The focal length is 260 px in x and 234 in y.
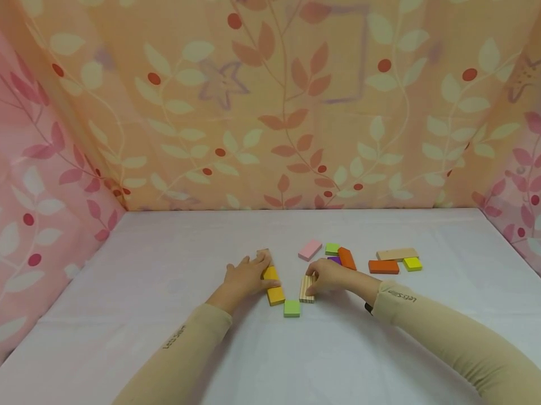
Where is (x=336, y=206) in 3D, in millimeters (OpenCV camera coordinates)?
(190, 13, 743)

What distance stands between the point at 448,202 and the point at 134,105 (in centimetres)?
83.2

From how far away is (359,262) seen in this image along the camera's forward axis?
0.58 metres

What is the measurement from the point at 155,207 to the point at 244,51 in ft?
1.70

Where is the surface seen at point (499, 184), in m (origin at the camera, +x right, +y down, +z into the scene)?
(0.582, -0.050, 0.616)

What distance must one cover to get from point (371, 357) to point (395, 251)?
10.45 inches

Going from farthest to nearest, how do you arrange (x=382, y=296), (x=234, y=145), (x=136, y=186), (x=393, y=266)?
(x=136, y=186) > (x=234, y=145) > (x=393, y=266) > (x=382, y=296)

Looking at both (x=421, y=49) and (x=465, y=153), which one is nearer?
(x=421, y=49)

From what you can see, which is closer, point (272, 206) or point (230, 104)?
point (230, 104)

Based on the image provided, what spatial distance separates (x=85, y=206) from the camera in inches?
25.74

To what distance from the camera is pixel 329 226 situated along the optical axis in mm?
685

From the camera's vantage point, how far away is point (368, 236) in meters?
0.64

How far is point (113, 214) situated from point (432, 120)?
0.83 m

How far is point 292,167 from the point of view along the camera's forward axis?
670mm

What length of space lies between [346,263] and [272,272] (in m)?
0.16

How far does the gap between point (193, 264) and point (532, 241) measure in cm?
76.1

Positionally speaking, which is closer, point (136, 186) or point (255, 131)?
point (255, 131)

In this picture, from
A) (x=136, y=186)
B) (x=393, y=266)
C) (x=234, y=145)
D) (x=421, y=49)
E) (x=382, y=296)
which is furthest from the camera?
(x=136, y=186)

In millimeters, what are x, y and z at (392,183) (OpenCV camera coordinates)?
(320, -55, 662)

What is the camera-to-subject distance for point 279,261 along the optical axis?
0.59 m

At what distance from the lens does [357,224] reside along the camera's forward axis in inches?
27.01

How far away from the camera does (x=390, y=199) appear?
2.323ft

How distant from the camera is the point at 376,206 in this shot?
28.78 inches
